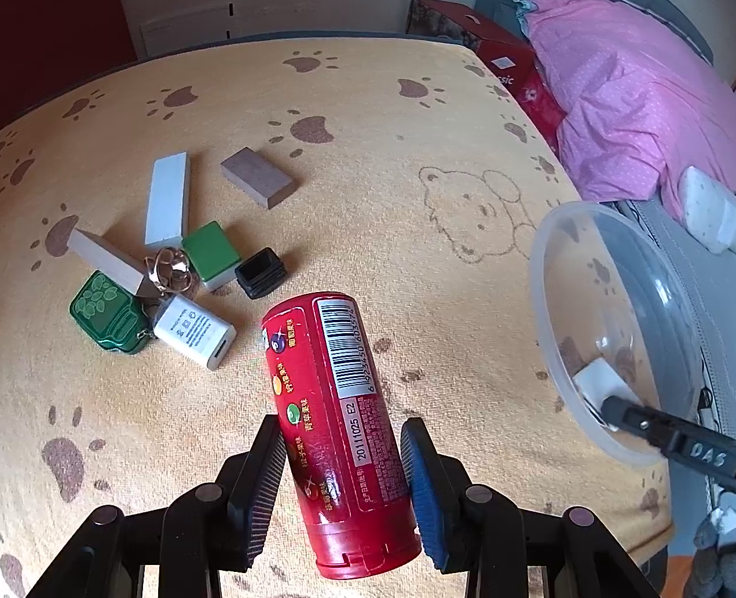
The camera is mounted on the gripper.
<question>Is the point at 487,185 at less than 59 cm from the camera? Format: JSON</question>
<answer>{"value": true}</answer>
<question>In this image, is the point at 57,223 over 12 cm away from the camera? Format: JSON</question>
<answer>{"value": true}</answer>
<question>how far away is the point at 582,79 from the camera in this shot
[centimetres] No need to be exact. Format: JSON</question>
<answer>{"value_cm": 90}</answer>
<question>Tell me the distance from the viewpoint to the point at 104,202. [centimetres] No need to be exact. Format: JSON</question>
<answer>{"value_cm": 24}</answer>
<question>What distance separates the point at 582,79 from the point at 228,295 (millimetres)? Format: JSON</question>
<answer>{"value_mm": 1329}</answer>
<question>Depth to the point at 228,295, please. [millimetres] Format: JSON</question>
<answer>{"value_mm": 224}</answer>
